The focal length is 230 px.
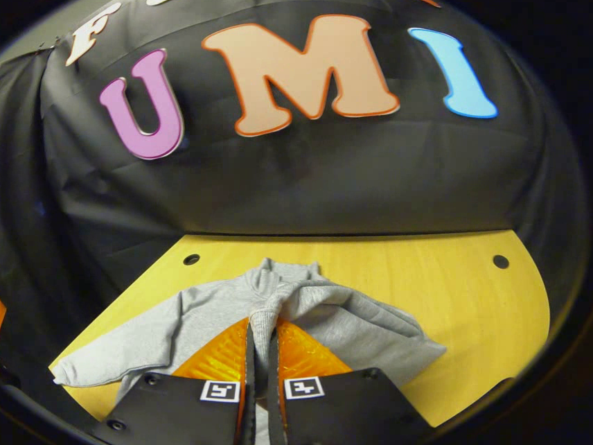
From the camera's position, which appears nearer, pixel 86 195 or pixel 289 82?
pixel 289 82

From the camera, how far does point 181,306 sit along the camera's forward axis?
409 millimetres

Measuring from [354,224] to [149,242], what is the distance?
2.197ft

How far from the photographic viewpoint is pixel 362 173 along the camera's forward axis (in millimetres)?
472

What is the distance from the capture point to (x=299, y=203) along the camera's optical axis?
0.54 metres

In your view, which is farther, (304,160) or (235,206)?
(235,206)

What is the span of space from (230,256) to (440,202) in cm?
58.2

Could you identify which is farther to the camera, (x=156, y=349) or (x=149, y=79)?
(x=149, y=79)

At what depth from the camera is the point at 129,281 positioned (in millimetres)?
680

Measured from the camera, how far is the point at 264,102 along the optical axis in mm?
399

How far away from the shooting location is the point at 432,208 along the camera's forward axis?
1.579ft

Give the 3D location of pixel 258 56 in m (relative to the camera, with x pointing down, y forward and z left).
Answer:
(-0.390, 0.332, 0.056)

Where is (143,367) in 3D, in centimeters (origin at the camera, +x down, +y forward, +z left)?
(29.3, 23.4, 24.9)

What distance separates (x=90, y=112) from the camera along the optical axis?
35.3 centimetres

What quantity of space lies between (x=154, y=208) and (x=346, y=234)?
0.59 m

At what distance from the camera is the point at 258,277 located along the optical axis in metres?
0.47

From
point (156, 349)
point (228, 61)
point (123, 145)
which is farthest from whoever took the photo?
point (123, 145)

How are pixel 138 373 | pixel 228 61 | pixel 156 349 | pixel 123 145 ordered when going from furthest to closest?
pixel 123 145, pixel 228 61, pixel 156 349, pixel 138 373

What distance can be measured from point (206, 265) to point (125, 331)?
304 millimetres

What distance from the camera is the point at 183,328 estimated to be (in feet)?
1.14

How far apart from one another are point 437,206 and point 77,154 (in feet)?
3.43

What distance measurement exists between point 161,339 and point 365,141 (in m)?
0.61

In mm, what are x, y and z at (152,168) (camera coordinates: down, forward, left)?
(-176, 512, 397)
